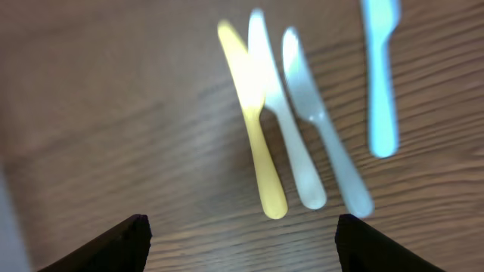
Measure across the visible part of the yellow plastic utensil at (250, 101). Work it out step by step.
Real size ~ 17.5 cm
Edge pixels: (231, 26), (281, 217)
Apparent size = sqrt((281 - 231)**2 + (217 - 26)**2) = 197 px
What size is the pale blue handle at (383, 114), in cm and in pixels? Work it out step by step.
Real size ~ 9.6 cm
Edge pixels: (382, 41), (384, 157)
Apparent size = sqrt((384 - 382)**2 + (157 - 41)**2) = 116 px
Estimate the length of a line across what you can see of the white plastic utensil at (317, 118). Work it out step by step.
Real size ~ 16.9 cm
Edge pixels: (282, 41), (362, 217)
Apparent size = sqrt((362 - 282)**2 + (217 - 41)**2) = 193 px
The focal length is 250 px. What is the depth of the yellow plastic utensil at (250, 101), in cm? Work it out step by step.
Distance from the camera = focal length * real size / apparent size = 250 * 17.5 / 197 = 22.2 cm
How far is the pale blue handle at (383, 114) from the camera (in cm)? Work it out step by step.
Distance from the camera = focal length * real size / apparent size = 250 * 9.6 / 116 = 20.7 cm
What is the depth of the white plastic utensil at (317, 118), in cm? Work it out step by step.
Distance from the camera = focal length * real size / apparent size = 250 * 16.9 / 193 = 21.9 cm
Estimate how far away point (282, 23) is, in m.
0.202
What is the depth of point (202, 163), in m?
0.225
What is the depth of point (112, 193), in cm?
23.6
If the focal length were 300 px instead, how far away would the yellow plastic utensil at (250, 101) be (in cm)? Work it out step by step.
Distance from the camera = focal length * real size / apparent size = 300 * 17.5 / 197 = 26.6 cm
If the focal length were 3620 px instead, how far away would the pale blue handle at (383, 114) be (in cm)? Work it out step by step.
Distance from the camera = focal length * real size / apparent size = 3620 * 9.6 / 116 = 299.6 cm
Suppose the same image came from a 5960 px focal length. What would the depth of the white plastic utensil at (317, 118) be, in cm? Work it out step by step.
Distance from the camera = focal length * real size / apparent size = 5960 * 16.9 / 193 = 521.9 cm
